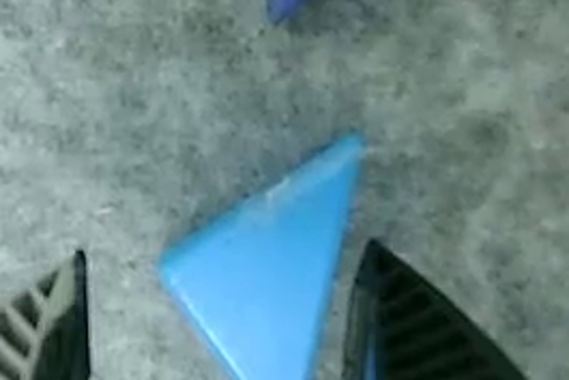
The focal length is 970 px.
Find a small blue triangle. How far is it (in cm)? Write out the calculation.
Position in the image: (269, 282)
Edge pixels: (166, 254), (331, 295)
Apparent span = √((331 - 166)² + (295 - 254)²) = 170 px
Actual span ≈ 2.4 cm
Depth = focal length × actual span / apparent span = 970 × 2.4 / 170 = 13.7 cm
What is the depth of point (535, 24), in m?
0.138
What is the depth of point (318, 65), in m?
0.139
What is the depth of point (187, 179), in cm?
14.3
